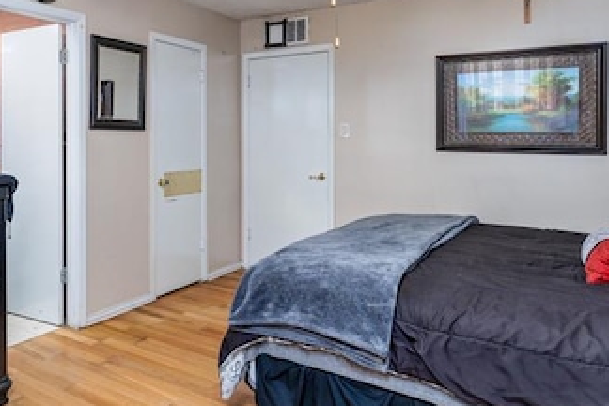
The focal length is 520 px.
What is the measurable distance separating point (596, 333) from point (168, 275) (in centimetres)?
304

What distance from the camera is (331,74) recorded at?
176 inches

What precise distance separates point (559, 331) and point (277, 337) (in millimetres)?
990

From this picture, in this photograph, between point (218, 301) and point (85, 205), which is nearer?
point (85, 205)

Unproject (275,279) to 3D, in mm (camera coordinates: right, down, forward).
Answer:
(-142, 309, 2280)

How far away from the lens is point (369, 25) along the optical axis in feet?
14.1

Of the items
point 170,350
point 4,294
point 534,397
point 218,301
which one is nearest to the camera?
point 534,397

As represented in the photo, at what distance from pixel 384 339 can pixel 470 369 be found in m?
0.28

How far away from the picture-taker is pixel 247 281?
2.35 m

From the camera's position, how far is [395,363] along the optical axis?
6.73 ft

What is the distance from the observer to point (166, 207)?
4050 mm

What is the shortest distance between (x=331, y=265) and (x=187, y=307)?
6.63ft

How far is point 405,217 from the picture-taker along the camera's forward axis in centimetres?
331

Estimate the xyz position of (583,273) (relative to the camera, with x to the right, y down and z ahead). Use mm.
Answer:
(1062, 253, 2369)

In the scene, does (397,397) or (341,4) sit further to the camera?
(341,4)

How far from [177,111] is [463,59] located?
7.17 ft

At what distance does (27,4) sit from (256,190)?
267 centimetres

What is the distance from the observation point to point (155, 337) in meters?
3.32

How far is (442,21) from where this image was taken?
4.08 m

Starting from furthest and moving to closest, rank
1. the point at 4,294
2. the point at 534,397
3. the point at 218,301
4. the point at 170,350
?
1. the point at 218,301
2. the point at 170,350
3. the point at 4,294
4. the point at 534,397

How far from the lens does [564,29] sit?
3.79 m

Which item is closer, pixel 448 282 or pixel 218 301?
pixel 448 282

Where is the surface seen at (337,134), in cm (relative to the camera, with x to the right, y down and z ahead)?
(24, -60, 453)
